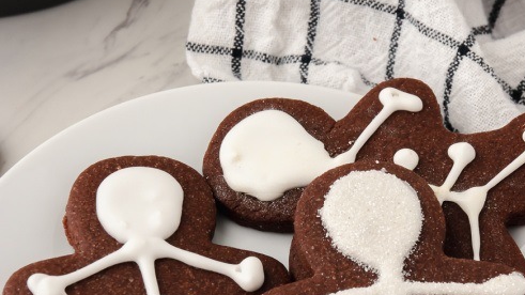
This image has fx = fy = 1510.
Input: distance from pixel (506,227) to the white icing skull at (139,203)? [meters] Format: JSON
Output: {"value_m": 0.116}
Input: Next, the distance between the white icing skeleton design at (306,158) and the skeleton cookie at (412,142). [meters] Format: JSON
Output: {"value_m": 0.036}
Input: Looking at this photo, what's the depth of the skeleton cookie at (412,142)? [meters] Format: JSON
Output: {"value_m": 0.484}
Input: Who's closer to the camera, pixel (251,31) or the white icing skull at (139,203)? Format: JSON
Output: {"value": "white icing skull at (139,203)"}
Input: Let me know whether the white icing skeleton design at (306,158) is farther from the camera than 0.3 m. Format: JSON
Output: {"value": true}
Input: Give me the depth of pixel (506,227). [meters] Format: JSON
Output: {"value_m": 0.480}
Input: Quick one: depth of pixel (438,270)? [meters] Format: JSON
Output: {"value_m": 0.449}
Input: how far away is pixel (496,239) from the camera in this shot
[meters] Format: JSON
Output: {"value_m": 0.469}
